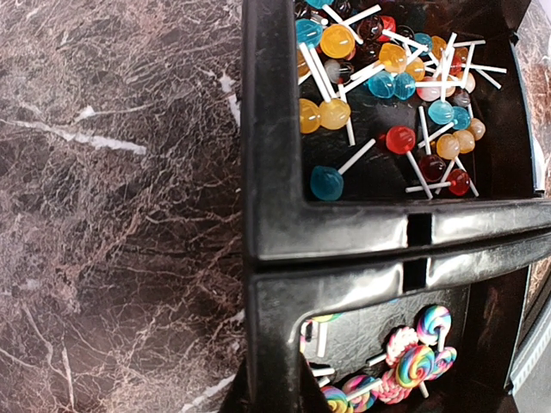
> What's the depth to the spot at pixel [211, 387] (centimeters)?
14.8 cm
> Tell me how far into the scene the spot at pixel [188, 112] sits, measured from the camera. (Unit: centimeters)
14.8 cm
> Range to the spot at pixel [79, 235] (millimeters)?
132 mm
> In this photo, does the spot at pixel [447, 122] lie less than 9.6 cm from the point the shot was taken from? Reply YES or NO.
NO
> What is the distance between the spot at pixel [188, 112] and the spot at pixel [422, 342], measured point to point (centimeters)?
18.4 cm
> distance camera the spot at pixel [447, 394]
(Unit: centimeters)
14.2 cm
